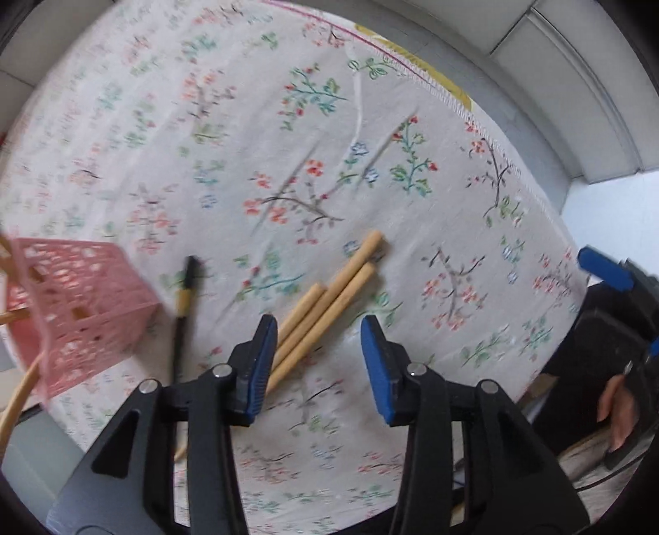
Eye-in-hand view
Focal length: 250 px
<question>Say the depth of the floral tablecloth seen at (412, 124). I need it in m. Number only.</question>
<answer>0.146</answer>
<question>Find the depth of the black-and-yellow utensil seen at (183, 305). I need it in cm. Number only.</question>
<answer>15.9</answer>
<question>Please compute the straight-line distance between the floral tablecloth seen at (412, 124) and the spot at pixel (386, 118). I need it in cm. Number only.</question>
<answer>1.9</answer>
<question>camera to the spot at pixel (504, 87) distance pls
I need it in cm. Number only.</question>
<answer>38.8</answer>
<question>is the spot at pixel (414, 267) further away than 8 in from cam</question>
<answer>No</answer>
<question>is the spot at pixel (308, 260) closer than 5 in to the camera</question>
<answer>No</answer>
